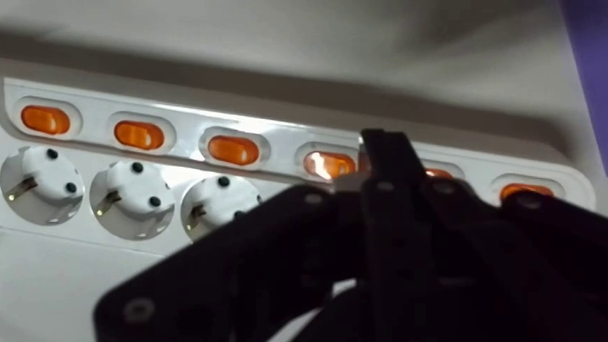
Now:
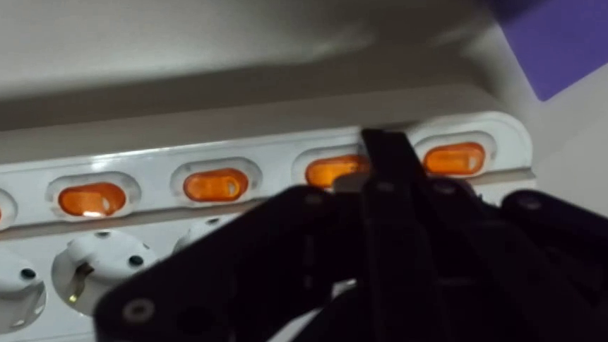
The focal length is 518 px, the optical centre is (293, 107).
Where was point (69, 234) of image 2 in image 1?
[207, 172]
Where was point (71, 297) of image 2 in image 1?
[188, 226]
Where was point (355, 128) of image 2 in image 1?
[452, 149]
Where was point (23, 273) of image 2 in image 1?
[150, 200]
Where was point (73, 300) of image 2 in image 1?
[189, 229]
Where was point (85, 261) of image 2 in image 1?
[201, 203]
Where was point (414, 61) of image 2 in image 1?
[507, 115]
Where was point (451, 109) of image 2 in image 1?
[533, 157]
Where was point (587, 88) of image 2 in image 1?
out of view
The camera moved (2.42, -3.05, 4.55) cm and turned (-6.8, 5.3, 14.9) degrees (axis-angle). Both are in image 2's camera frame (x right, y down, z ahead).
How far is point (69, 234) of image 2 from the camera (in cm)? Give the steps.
Same point in image 1: (207, 172)
Lens distortion: small
With the camera's turn undone = (207, 172) rotated by (6.8, -5.3, -14.9) degrees = (170, 138)
Shift in x = 170 - 69 = 101 px
Pixels from centre = 170 - 293 = -123 px
Depth = (focal length * move right - pixels from centre * move ahead) / shift = (518 * 2.42 - (-123) * 4.55) / 101 = (1253.56 - (-559.65)) / 101 = 1813.21 / 101 = 18.0 cm
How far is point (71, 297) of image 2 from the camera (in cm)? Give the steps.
Same point in image 1: (188, 226)
Lens distortion: small
With the camera's turn undone = (188, 226) rotated by (6.8, -5.3, -14.9) degrees = (167, 194)
Shift in y = 194 - 297 = -103 px
Pixels from centre = 194 - 107 = 87 px
Depth = (focal length * move down - pixels from centre * move ahead) / shift = (518 * (-3.05) - 87 * 4.55) / (-103) = (-1579.9 - 395.85) / (-103) = -1975.75 / (-103) = 19.2 cm
